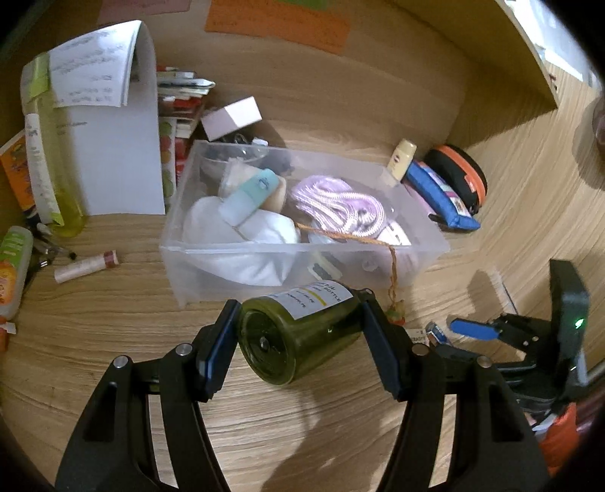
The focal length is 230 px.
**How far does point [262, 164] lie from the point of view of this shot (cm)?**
Point [262, 164] appears at a camera distance of 26 centimeters.

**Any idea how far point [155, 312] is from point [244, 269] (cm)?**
A straight line from point [155, 312] to point [244, 269] would be 9 centimeters long.

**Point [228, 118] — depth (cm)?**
From the lens, point [228, 118] is about 24 centimeters away.

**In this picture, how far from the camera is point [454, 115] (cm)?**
From the viewpoint of this photo, point [454, 115] is 38 centimeters away.

